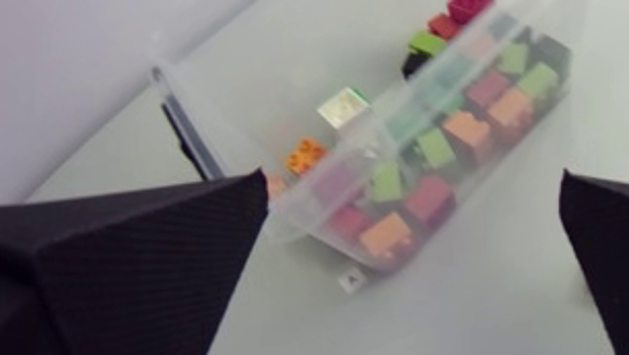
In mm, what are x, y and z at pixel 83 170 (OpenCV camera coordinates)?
(-297, 7, 552)

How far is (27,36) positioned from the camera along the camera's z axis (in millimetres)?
463

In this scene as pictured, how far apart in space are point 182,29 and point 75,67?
30.7cm

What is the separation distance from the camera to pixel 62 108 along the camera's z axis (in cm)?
54.4

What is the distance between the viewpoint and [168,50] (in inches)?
11.70

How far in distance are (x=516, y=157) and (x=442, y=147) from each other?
0.117 metres

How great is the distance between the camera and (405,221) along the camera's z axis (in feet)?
0.957

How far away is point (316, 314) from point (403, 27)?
0.833ft

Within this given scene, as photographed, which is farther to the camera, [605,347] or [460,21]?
[460,21]

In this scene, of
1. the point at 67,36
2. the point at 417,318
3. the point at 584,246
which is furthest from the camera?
the point at 67,36

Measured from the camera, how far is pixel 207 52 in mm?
316

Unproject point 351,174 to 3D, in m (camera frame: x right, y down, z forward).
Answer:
(0.015, -0.001, 0.191)

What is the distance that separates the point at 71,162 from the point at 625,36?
663mm

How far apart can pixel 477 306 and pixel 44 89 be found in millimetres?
530

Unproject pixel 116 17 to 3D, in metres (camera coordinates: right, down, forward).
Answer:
(-0.248, -0.176, 0.510)

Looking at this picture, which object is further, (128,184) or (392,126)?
(128,184)

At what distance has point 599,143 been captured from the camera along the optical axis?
31.3 cm

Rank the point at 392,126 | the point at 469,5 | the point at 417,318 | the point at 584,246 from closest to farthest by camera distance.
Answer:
the point at 584,246 → the point at 392,126 → the point at 417,318 → the point at 469,5

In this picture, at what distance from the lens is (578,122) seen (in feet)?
1.079

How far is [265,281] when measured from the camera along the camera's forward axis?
0.381 m

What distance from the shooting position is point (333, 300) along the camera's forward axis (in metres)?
0.351

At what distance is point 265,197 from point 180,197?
1.31 inches
